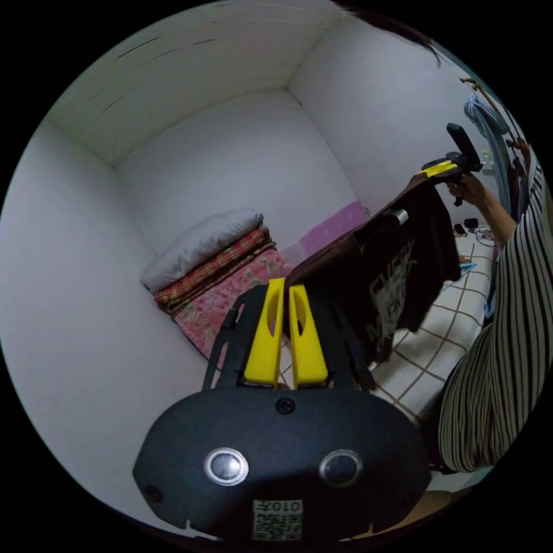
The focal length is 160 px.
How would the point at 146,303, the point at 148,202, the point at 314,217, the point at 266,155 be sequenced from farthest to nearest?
the point at 314,217
the point at 266,155
the point at 148,202
the point at 146,303

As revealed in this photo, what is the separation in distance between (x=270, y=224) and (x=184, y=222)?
98.0 cm

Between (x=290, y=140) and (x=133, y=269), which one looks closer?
(x=133, y=269)

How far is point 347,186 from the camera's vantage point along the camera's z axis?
7.417 feet

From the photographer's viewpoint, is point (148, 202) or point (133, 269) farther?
point (148, 202)

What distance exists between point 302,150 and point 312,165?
0.269 meters

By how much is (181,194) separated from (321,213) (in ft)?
5.949

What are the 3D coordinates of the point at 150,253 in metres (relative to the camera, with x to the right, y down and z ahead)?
(-1.281, -0.291, 1.295)

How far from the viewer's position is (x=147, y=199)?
1.250 meters

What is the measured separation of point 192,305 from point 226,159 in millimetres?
1601

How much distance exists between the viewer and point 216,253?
1120 mm

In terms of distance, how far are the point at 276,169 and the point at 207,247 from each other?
56.11 inches

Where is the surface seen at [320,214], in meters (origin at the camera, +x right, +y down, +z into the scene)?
(0.586, -0.969, 2.163)

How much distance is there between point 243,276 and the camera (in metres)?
1.186

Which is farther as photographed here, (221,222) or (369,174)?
(369,174)

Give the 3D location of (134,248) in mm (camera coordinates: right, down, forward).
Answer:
(-1265, -297, 1064)

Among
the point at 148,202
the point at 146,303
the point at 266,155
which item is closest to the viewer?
the point at 146,303

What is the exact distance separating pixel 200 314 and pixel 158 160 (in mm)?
1738

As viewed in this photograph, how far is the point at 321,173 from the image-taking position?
200.8 centimetres

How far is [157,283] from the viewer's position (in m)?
1.006

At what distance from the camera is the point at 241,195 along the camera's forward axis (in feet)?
5.473

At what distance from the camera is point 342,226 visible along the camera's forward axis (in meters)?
2.297

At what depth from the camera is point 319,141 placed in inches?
73.49
